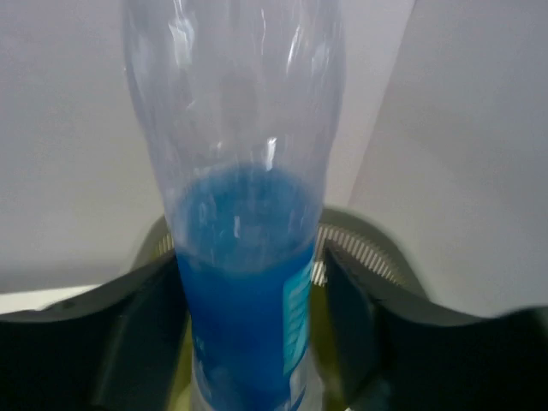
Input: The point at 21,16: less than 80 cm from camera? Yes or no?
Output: yes
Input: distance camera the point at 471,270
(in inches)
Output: 17.5 in
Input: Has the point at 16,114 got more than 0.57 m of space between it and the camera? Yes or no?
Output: no
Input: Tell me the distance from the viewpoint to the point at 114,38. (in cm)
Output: 42.1 cm
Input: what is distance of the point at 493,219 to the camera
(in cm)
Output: 40.9 cm
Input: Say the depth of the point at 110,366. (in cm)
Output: 7.3 cm
